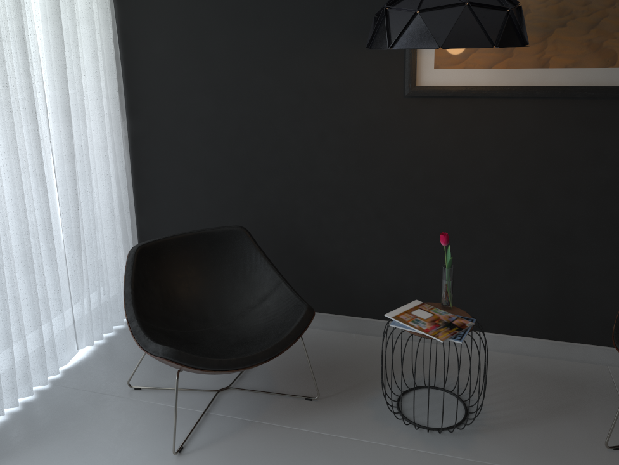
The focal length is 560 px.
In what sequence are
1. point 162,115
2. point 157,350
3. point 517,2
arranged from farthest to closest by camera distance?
point 162,115 > point 157,350 > point 517,2

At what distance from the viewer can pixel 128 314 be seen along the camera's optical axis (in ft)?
8.10

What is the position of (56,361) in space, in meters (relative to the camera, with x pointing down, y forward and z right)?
(0.64, 2.86, -1.26)

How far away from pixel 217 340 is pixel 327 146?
3.68 ft

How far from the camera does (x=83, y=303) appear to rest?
300cm

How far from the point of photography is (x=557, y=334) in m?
2.90

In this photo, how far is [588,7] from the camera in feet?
7.80

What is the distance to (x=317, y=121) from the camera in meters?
2.90

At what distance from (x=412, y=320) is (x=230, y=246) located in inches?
40.0

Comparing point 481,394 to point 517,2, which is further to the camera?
point 481,394

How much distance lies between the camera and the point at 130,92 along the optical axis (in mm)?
3161

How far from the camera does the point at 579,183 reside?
2.63 metres

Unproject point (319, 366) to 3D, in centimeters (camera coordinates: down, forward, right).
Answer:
(68, 292, 5)

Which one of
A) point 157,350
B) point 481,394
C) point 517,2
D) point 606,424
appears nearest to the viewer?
point 517,2

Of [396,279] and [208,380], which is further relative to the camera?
[396,279]

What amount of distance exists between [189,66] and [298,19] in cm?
68

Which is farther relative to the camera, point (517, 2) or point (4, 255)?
point (4, 255)

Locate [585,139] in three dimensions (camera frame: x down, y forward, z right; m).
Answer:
(-0.43, 2.56, 1.28)

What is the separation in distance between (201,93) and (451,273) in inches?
64.6

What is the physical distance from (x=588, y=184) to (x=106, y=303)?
2.60 m

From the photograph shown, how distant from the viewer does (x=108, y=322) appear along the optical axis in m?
3.25

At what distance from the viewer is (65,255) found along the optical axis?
113 inches

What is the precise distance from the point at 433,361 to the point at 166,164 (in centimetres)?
183
